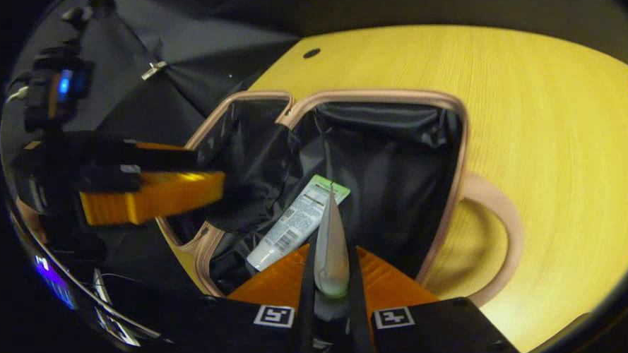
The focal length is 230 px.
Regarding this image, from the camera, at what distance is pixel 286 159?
0.290 metres

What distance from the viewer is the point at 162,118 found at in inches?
28.59

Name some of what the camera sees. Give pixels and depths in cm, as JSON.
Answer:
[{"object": "suitcase", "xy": [371, 97], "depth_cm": 24.2}]

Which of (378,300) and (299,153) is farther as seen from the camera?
(299,153)

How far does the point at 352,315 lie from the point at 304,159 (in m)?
0.242

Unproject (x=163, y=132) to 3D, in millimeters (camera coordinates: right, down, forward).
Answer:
(-654, -193, 797)

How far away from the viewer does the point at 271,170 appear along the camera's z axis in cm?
28.2

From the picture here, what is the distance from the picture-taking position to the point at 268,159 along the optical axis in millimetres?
275

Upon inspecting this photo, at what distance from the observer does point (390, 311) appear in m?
0.067

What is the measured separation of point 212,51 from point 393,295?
0.783 meters

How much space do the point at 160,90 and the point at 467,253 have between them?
36.39 inches

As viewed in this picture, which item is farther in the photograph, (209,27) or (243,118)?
(209,27)

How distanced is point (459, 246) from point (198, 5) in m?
0.858

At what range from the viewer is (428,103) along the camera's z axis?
208 mm

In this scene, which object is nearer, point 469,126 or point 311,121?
point 469,126

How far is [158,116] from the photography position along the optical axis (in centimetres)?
71.1

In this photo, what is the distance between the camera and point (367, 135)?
275 millimetres

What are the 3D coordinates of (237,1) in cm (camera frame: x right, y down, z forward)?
(-22.8, -53.5, 41.0)
